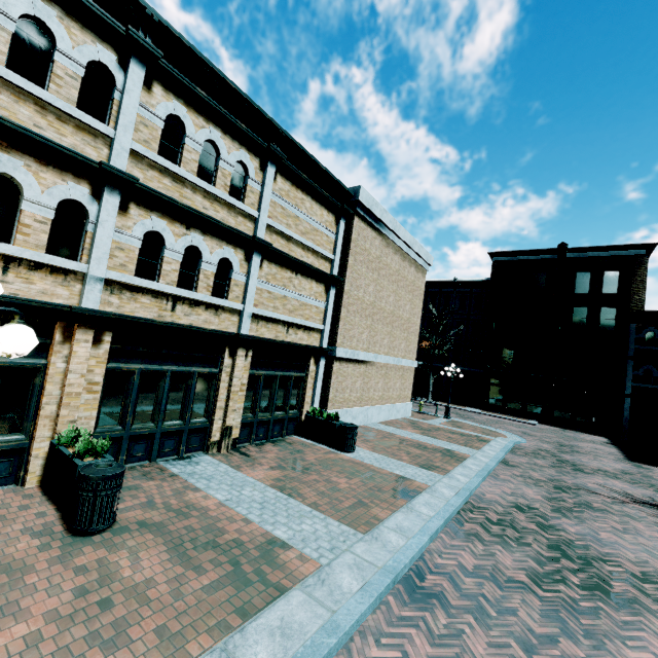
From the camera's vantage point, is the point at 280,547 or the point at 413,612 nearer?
the point at 413,612

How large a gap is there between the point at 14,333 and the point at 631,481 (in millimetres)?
18933

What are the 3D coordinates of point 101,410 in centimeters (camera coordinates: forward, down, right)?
(718, 178, -497)

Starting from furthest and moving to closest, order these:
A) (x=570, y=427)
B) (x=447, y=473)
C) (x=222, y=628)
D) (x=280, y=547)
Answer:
(x=570, y=427)
(x=447, y=473)
(x=280, y=547)
(x=222, y=628)

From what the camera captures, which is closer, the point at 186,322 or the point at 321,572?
the point at 321,572

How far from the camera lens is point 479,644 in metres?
4.14

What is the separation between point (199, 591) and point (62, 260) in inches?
237

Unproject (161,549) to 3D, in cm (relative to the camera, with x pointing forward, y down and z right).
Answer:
(487, 326, -247)

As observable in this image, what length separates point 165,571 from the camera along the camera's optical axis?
4.45 metres

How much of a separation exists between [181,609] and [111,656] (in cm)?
77

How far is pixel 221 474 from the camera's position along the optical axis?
779cm

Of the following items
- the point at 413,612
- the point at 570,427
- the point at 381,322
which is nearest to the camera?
the point at 413,612

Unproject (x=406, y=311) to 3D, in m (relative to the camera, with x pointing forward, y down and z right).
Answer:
(19.52, -1.07, 4.60)

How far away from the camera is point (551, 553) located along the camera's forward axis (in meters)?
6.62

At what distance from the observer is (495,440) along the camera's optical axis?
55.2 feet

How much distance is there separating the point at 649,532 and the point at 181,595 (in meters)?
11.1

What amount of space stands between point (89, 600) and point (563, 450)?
68.1ft

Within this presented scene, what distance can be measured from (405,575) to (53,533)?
542cm

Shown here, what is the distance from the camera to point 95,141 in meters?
6.49

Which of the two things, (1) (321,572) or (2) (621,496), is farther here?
(2) (621,496)

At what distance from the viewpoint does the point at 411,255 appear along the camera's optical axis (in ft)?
63.2

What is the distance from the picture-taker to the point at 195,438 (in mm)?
8984

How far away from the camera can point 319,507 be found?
6.89m
